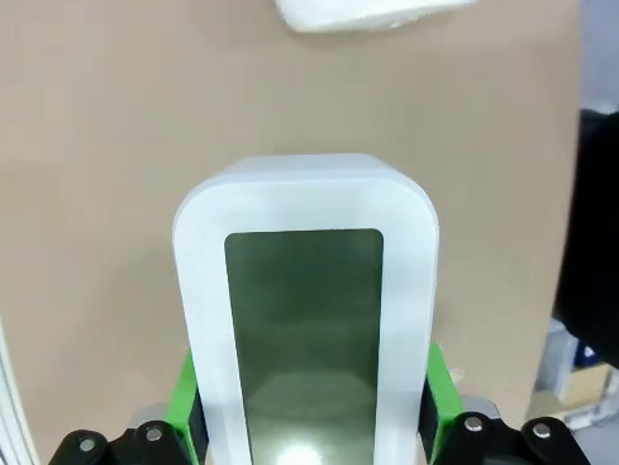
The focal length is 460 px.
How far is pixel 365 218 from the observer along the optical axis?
102mm

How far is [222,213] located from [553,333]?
1.558 metres

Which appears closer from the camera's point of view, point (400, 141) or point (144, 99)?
point (144, 99)

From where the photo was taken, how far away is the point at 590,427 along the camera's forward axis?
1.670 m

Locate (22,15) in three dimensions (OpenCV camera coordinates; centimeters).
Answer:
(-26.7, -20.2, 33.7)

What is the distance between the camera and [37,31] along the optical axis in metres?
0.342

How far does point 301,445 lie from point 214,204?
7.1 centimetres

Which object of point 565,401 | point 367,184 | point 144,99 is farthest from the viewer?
point 565,401

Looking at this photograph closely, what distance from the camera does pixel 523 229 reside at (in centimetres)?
43.2

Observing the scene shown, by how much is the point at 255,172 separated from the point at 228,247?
1.8cm

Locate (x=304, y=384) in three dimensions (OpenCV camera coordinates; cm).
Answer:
(-0.1, 3.9, 11.5)

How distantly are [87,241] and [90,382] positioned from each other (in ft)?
0.503

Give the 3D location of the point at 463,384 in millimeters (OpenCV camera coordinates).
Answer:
(170, 167, 469)

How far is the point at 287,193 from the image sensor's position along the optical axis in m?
0.100

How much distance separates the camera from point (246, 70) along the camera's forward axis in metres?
0.373

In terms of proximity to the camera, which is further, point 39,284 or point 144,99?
point 39,284

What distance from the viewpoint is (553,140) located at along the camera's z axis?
0.413m

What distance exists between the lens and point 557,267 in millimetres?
447

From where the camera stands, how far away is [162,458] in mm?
91

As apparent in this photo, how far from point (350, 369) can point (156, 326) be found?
349mm

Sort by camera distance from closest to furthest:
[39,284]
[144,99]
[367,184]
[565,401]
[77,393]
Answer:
[367,184]
[144,99]
[39,284]
[77,393]
[565,401]

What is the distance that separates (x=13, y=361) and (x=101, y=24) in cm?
35.7
